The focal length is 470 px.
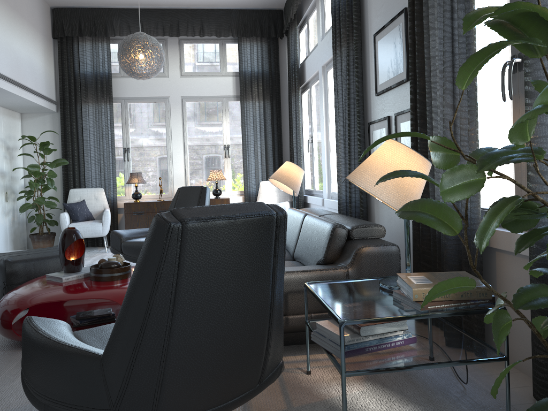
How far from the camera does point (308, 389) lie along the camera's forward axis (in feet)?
6.43

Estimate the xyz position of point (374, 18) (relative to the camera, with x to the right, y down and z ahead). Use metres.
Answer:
(0.76, -1.28, 3.61)

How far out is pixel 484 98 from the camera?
2.34m

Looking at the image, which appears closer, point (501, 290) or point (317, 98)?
point (501, 290)

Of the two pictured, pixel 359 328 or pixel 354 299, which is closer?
pixel 359 328

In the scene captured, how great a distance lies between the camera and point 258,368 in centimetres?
141

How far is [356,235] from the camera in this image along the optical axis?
2480 mm

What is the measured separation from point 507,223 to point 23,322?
4.92ft

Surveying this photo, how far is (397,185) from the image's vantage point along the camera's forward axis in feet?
5.99

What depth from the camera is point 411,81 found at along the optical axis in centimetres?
272

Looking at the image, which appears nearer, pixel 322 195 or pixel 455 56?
pixel 455 56

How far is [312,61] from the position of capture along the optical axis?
18.7ft

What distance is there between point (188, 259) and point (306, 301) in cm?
106

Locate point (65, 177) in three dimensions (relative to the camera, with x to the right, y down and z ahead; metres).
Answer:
(-2.87, -0.12, 6.53)

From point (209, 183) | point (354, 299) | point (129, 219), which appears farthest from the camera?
point (209, 183)

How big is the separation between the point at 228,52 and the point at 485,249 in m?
5.45

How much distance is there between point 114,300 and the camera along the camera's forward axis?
2.58m

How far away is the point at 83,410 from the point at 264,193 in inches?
218

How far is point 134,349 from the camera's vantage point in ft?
3.87

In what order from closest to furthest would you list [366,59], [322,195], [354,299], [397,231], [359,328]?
1. [359,328]
2. [354,299]
3. [397,231]
4. [366,59]
5. [322,195]

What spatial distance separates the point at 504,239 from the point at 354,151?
1.98 m

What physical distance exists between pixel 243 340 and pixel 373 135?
2.67 meters

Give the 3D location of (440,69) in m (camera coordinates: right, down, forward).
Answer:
(0.83, -0.58, 2.36)
